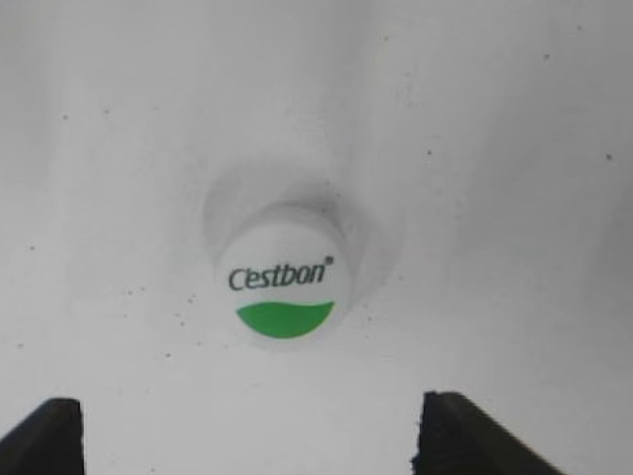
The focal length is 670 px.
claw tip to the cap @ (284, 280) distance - 0.03m
